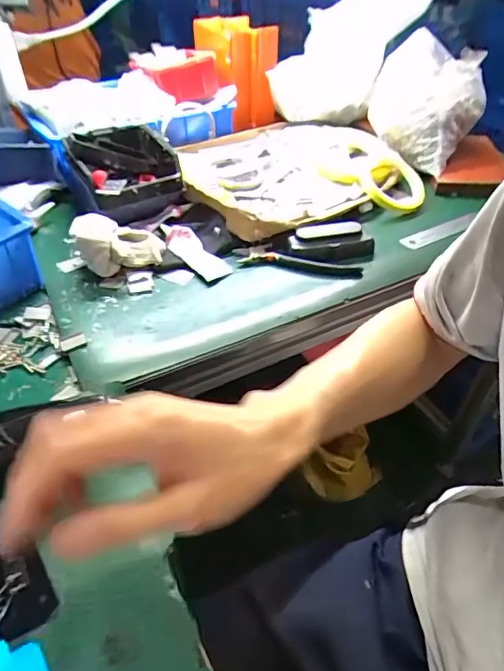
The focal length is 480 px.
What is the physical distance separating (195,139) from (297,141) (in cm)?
16.1

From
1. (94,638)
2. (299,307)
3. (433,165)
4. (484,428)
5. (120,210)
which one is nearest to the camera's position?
(94,638)

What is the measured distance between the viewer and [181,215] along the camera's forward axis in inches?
25.06

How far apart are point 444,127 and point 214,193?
0.340 metres

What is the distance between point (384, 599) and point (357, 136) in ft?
2.017

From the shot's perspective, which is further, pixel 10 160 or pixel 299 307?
pixel 10 160

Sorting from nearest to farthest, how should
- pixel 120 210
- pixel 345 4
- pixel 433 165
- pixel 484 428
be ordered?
1. pixel 120 210
2. pixel 433 165
3. pixel 345 4
4. pixel 484 428

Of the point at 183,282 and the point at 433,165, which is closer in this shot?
the point at 183,282

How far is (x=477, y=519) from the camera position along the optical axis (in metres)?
0.413

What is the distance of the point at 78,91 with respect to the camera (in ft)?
2.128

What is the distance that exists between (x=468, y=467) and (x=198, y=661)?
0.998m

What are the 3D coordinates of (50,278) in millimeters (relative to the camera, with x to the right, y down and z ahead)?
(-222, -63, 528)

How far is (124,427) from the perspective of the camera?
224mm

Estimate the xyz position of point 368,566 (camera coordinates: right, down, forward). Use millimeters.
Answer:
(109, 216, 449)

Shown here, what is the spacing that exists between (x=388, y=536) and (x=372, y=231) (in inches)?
13.84

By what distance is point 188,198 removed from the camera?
24.79 inches

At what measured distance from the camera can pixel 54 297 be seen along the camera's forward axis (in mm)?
513

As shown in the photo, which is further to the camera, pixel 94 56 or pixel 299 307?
pixel 94 56

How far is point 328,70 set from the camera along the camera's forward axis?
0.837 metres

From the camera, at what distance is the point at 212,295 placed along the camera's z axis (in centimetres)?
52.8

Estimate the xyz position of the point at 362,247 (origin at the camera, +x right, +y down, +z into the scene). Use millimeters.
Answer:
(132, -105, 572)

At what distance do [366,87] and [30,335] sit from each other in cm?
77.5

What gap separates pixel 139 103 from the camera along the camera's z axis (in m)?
0.660
